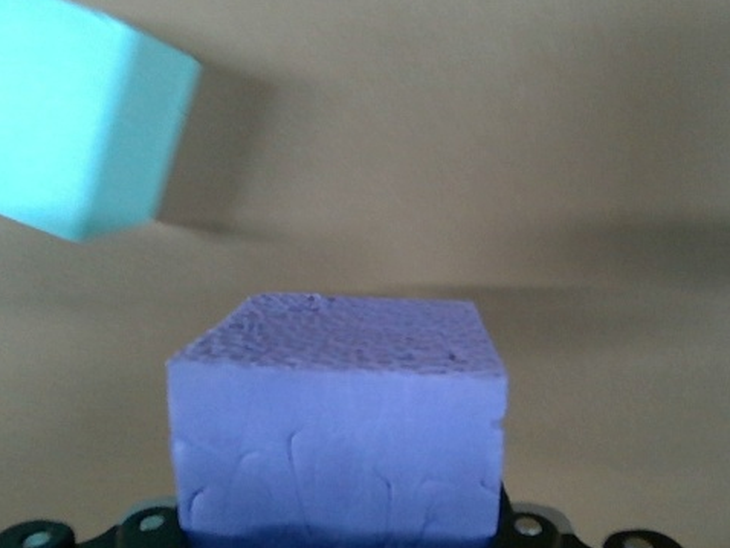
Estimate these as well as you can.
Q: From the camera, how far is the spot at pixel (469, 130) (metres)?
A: I'd say 0.214 m.
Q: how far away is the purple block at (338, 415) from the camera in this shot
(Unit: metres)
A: 0.103 m or so.
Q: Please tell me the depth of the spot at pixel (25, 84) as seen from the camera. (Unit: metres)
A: About 0.157 m.
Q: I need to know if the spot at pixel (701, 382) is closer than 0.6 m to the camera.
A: yes
